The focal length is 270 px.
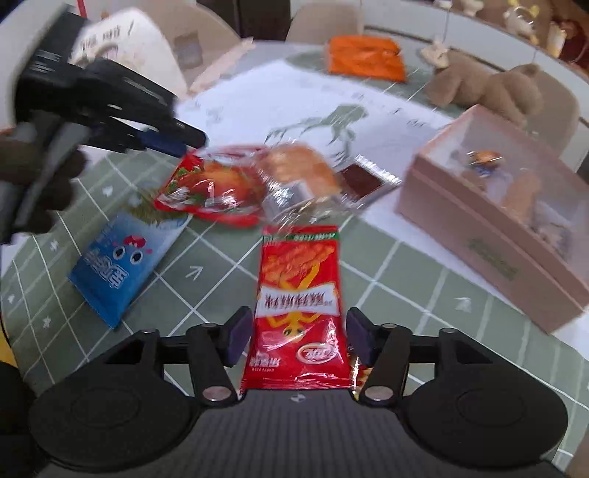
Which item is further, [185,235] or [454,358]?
[185,235]

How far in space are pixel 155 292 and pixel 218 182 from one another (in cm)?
10.9

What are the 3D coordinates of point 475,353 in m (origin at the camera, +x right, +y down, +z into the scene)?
(0.053, 0.031, 0.066)

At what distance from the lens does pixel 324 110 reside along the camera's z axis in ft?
1.17

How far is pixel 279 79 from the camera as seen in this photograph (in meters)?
0.43

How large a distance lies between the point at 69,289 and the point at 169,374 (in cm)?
15.2

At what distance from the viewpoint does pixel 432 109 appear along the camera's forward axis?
14.90 inches

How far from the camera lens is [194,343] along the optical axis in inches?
3.09

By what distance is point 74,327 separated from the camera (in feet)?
0.59

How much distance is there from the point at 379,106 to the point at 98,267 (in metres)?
0.42

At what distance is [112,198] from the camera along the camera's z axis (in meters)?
0.27

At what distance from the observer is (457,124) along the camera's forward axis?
0.24 meters

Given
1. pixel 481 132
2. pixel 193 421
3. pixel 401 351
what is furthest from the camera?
pixel 481 132

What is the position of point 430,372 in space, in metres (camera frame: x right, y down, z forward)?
(0.091, 0.085, 0.159)

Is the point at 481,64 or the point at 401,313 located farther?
the point at 481,64

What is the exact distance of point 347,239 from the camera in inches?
8.97

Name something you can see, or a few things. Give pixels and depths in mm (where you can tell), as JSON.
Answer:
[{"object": "cream paper stand", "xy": [124, 55], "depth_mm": 350}, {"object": "red snack packet", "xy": [298, 305]}, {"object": "pink box", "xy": [493, 235], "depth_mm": 171}, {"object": "brown plush toy", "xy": [485, 88], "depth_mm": 333}, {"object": "clear-wrapped bread roll", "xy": [301, 176]}, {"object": "blue seaweed packet", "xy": [121, 264], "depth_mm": 202}]

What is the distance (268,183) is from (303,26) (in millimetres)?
1236
